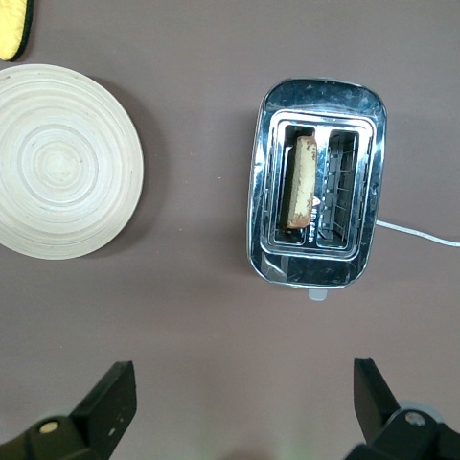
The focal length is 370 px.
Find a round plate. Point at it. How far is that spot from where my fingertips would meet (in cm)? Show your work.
Where the fingertips would meet: pixel (245, 366), depth ≈ 16.4 cm
Round plate: pixel (53, 163), depth ≈ 60.5 cm
Ahead = object depth - fingertip depth = 60.5 - 16.4 = 44.1 cm
Right of the fingertips ≈ -34.5 cm
Down from the fingertips ≈ -17.2 cm
Total distance = √(ahead² + right² + down²) = √(44.1² + (-34.5)² + (-17.2)²) = 58.6 cm
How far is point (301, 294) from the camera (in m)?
0.646
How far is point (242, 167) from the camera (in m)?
0.614
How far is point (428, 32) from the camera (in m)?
0.579
